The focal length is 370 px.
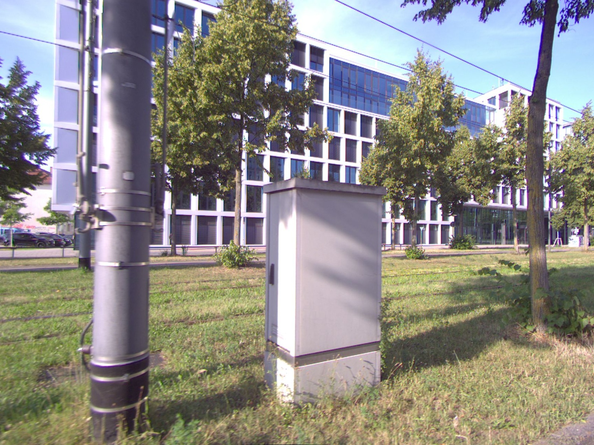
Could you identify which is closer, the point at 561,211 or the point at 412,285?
the point at 412,285

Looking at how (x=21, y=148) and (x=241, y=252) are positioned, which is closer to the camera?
(x=241, y=252)

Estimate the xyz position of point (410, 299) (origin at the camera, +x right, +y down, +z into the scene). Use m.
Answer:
(2.36, 1.54, 7.67)

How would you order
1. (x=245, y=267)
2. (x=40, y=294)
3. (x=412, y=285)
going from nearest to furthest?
(x=40, y=294) < (x=412, y=285) < (x=245, y=267)

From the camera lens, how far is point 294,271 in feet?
9.12

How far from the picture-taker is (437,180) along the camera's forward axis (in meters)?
38.1

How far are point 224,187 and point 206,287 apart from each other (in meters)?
15.1

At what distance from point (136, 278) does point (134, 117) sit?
357 inches

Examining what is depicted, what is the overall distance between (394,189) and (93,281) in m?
27.2

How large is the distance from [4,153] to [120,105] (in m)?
22.9

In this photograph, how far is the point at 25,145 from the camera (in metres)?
19.3

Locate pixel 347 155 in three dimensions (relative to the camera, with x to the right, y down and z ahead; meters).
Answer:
(6.64, -8.38, 48.05)

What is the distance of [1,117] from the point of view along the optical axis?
18830 mm

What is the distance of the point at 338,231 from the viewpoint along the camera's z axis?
3.02 meters

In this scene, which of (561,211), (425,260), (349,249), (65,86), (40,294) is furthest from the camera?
(561,211)

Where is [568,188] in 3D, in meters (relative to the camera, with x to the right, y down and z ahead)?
(21.05, -2.56, 28.82)

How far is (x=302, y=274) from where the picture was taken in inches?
111

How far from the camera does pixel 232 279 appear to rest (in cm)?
1033

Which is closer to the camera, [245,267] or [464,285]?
[464,285]

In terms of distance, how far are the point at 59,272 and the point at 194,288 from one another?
4.80 meters

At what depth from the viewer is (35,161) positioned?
20979 millimetres

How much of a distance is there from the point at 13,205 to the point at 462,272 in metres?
38.4

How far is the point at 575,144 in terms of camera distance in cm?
2866
